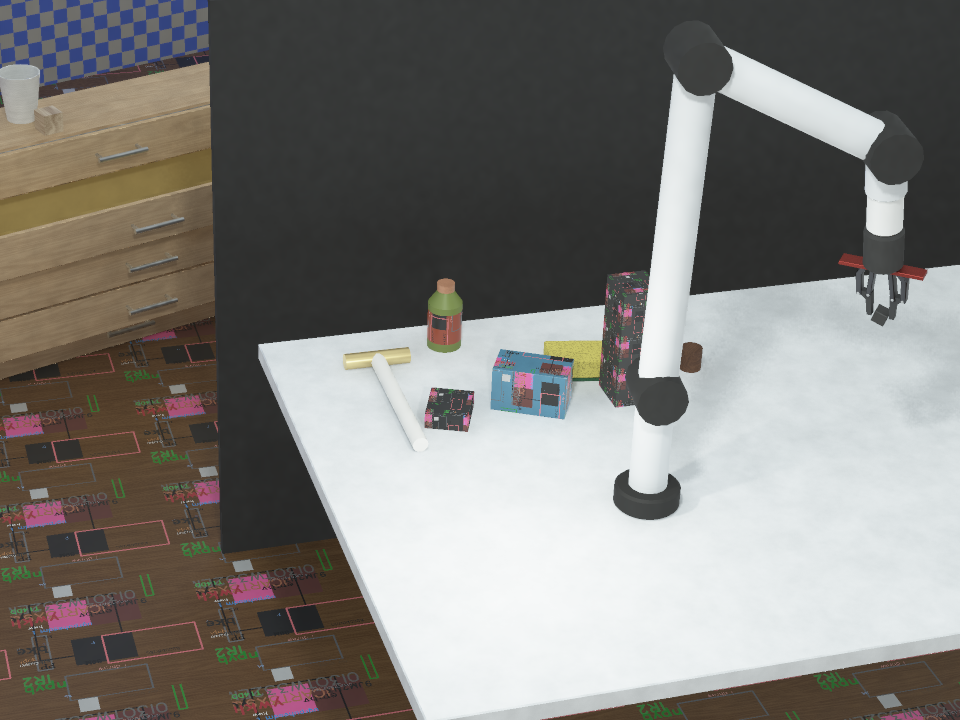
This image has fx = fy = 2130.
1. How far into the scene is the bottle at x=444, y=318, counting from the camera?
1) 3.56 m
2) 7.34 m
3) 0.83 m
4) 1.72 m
1)
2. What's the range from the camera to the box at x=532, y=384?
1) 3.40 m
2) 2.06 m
1)
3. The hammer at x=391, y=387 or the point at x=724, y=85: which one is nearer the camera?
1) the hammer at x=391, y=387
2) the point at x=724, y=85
2)
